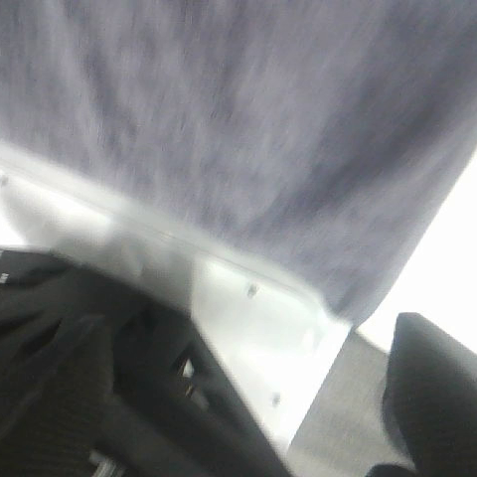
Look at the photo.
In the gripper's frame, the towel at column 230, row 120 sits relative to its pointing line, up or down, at 0.039 m up.
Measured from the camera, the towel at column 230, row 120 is 0.196 m away.
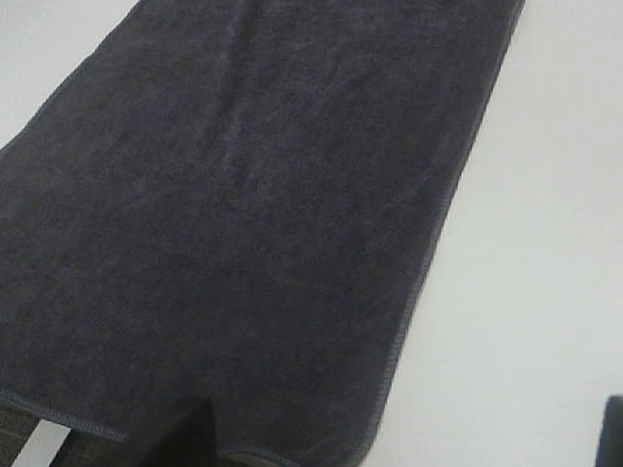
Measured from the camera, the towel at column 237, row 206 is 0.417 m away.
